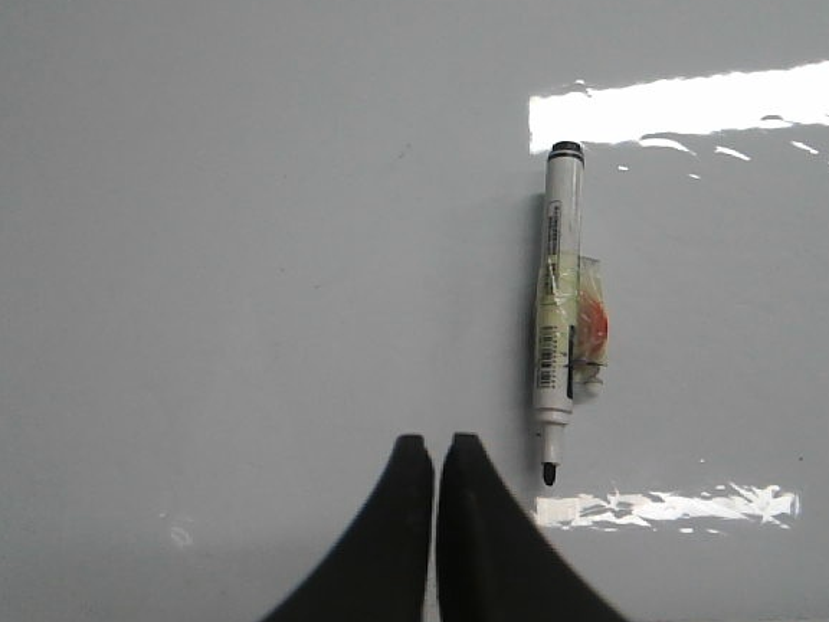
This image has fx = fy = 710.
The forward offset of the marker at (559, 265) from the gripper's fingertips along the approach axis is 15.7 centimeters.
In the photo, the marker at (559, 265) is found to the right of the gripper.
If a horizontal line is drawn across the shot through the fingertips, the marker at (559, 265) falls above it.
